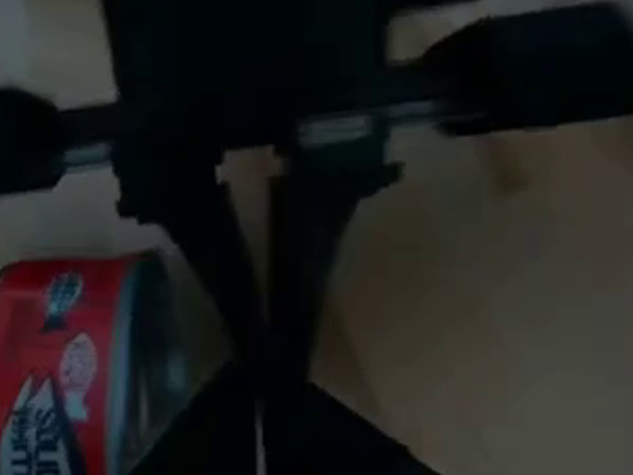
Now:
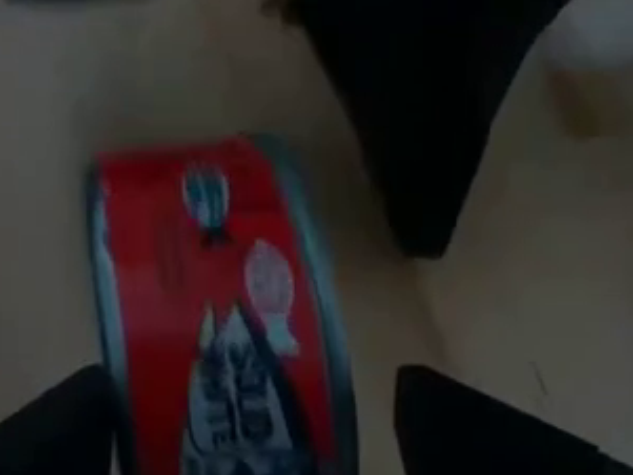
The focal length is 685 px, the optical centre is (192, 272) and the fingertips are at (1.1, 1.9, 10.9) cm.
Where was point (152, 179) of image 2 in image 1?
[30, 282]
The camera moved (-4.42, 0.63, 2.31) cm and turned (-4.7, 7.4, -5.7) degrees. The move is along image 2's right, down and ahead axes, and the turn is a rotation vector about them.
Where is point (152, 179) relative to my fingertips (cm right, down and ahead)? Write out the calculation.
Match in image 1: (30, 282)
Lens distortion: small
Corrected for the turn = (30, 282) rotated by (4.7, -7.4, 5.7) degrees = (-65, 204)
Disparity in x = -65 - 152 = -217 px
Pixels from centre = -65 - 192 = -257 px
Depth = (focal length * move right - pixels from centre * move ahead) / disparity = (685 * (-4.42) - (-257) * 2.31) / (-217) = (-3027.7 - (-593.67)) / (-217) = -2434.03 / (-217) = 11.2 cm
Right of the camera = (x - centre x) * depth / focal length = (152 - 192) * 11.2 / 685 = -0.7 cm
Down from the camera = (y - centre y) * depth / focal length = (179 - 272) * 11.2 / 685 = -1.5 cm
Offset = (right, down, depth) - fingertips = (-0.7, -1.5, 11.2) - (1.1, 1.9, 10.9) = (-1.8, -3.4, 0.3) cm
Between the fingers? no
